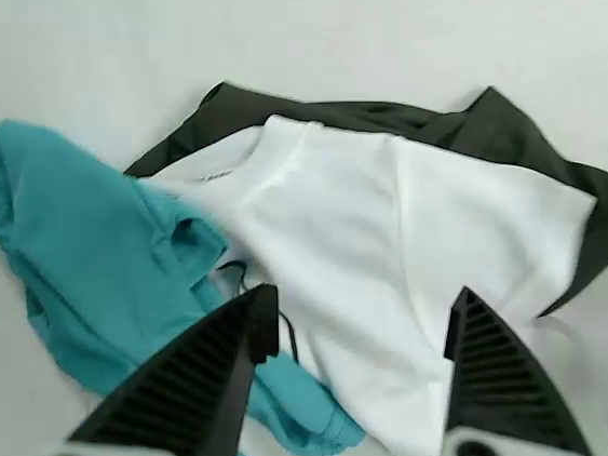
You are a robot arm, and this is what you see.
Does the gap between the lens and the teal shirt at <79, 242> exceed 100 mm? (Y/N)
Y

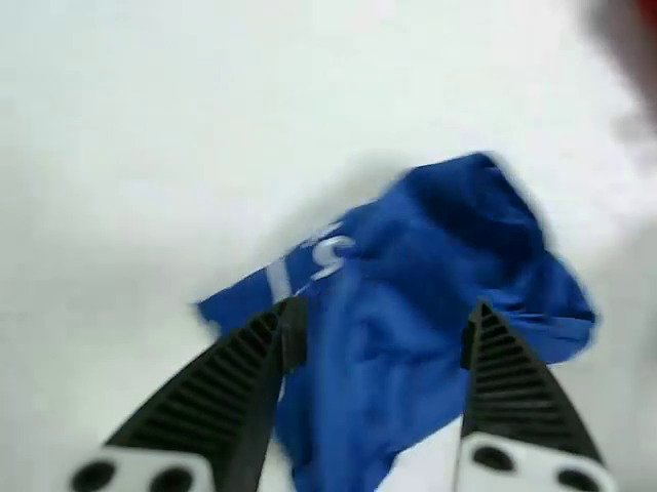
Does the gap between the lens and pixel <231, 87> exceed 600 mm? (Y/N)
N

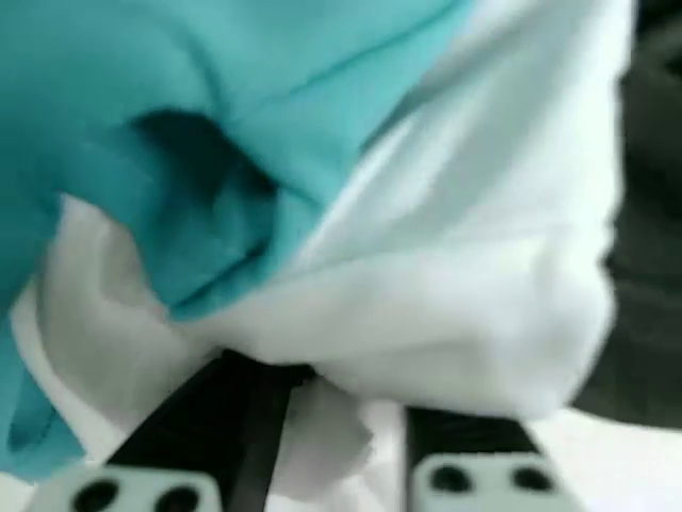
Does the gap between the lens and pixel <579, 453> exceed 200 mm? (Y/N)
N

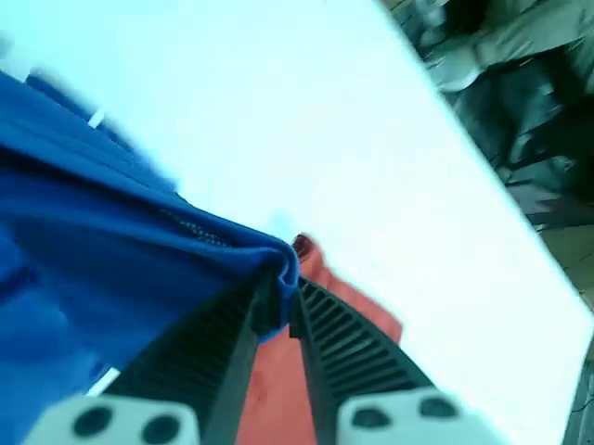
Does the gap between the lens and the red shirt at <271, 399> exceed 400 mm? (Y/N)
N

